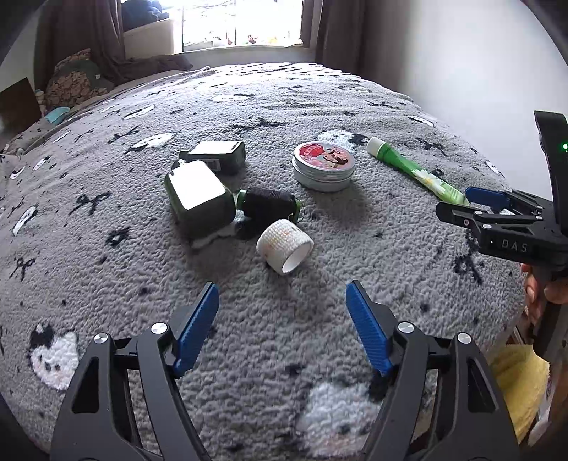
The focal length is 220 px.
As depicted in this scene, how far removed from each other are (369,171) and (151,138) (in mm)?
352

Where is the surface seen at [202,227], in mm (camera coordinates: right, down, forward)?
(-66, -1, 167)

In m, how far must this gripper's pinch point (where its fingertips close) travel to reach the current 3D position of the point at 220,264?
0.06

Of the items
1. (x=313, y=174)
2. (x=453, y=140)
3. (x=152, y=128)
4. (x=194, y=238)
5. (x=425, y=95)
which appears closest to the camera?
(x=194, y=238)

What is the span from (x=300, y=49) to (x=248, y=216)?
66.27 inches

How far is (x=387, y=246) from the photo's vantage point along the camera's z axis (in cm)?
17.5

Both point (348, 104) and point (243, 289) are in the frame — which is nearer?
point (243, 289)

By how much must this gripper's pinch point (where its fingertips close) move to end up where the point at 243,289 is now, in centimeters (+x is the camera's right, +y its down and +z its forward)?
(-2.8, 0.8, 1.6)

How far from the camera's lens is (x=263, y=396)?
9.8 cm

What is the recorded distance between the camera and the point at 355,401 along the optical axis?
9.5 centimetres

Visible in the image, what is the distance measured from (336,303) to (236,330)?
0.07m

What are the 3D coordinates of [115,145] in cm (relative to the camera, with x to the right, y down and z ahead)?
(-32.4, -15.9, 30.4)

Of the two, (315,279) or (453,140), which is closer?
(315,279)

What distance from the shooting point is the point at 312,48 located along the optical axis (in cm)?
123.0

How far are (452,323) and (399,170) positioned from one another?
0.673 ft

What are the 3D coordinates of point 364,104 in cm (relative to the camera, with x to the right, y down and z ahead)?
(20.1, -31.5, 46.4)

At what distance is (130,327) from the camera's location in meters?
0.12

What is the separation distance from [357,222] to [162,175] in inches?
9.07

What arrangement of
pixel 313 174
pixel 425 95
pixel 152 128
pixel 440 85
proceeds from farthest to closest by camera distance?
1. pixel 425 95
2. pixel 440 85
3. pixel 152 128
4. pixel 313 174

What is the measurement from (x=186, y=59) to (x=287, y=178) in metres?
1.51

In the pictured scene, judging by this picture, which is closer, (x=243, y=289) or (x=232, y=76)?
(x=243, y=289)

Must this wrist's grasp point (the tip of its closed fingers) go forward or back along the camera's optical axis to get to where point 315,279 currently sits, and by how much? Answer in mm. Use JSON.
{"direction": "forward", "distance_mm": 24}

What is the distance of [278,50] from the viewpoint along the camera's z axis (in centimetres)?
119.6

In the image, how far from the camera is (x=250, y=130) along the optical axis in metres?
0.31

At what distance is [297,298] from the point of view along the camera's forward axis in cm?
14.4

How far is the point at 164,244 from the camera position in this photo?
166 mm

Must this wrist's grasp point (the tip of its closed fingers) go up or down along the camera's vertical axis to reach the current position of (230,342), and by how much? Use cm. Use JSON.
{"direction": "down", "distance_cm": 3.6}
